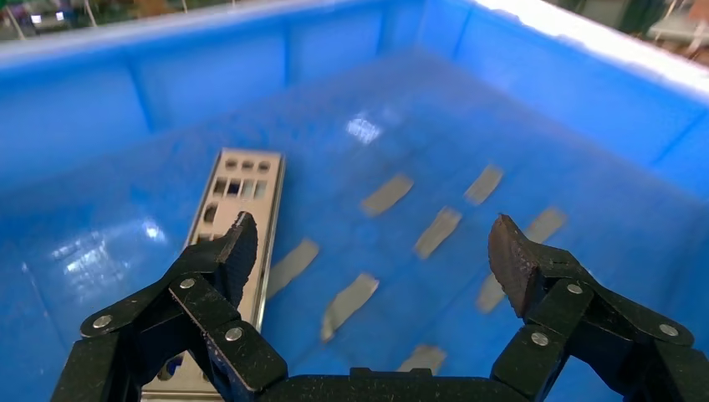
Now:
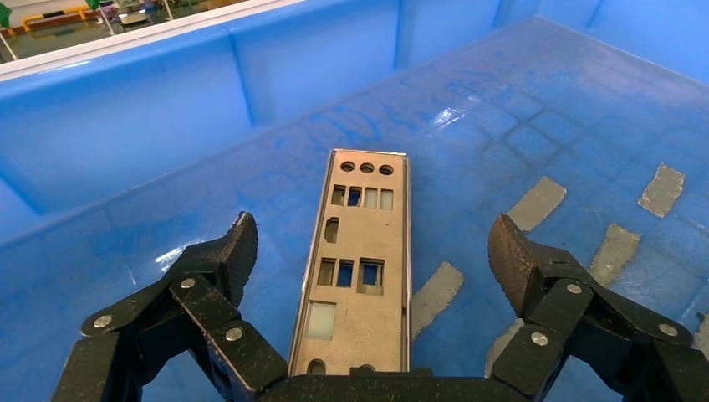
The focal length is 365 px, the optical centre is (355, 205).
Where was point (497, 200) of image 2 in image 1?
[356, 191]
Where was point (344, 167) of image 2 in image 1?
[227, 163]
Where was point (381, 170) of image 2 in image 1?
[259, 166]
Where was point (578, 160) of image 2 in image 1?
[425, 161]
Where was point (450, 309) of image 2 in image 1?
[304, 274]
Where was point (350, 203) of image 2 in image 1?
[229, 194]
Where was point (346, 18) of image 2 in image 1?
[234, 40]
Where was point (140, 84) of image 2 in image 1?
[32, 88]
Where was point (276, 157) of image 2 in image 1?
[170, 157]
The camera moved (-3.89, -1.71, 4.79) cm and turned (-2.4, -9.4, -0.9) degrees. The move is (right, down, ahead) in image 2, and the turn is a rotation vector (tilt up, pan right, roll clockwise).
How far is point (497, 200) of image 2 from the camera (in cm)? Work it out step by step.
In image 1: (356, 191)
Lens distortion: small
With the camera's turn undone = (356, 191) rotated by (2.4, 9.4, 0.9) degrees = (417, 176)
Shift in x = 417 - 497 = -80 px
Pixels from centre = 417 - 355 = 62 px
Depth = (focal length * move right - pixels from centre * move ahead) / shift = (365 * (-3.89) - 62 * 4.79) / (-80) = (-1419.85 - 296.98) / (-80) = -1716.83 / (-80) = 21.5 cm
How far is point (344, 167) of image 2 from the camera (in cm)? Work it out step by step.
In image 1: (227, 163)
Lens distortion: small
With the camera's turn undone = (227, 163) rotated by (2.4, 9.4, 0.9) degrees = (291, 148)
Shift in x = 291 - 344 = -53 px
Pixels from centre = 291 - 355 = -64 px
Depth = (focal length * move right - pixels from centre * move ahead) / shift = (365 * (-3.89) - (-64) * 4.79) / (-53) = (-1419.85 - (-306.56)) / (-53) = -1113.29 / (-53) = 21.0 cm
